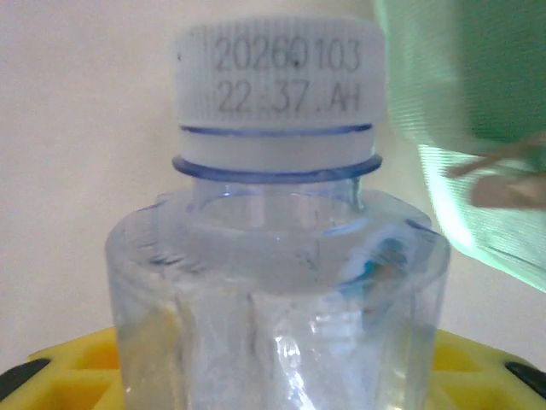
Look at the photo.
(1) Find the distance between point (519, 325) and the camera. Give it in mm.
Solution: Somewhere near 186 millimeters.
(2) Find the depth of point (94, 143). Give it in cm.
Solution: That's 12.3 centimeters.
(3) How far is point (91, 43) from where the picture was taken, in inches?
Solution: The camera is 4.5 inches from point (91, 43).
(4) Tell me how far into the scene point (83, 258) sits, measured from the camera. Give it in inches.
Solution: That's 5.2 inches.
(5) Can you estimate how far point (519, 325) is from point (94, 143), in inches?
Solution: Around 9.2 inches, point to point.
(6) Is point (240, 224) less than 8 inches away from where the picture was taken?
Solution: Yes
